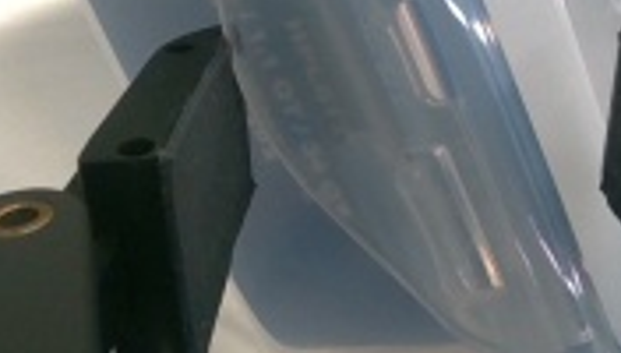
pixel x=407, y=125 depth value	12.0 cm.
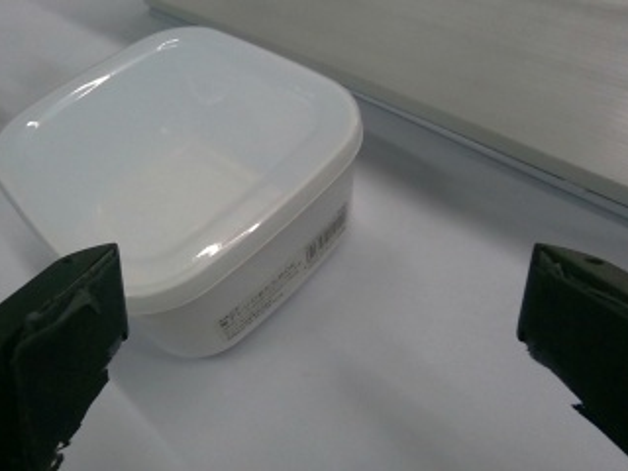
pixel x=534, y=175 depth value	20.6 cm.
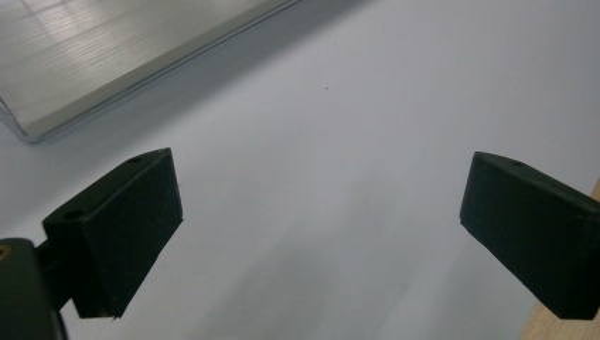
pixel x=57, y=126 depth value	18.4 cm.
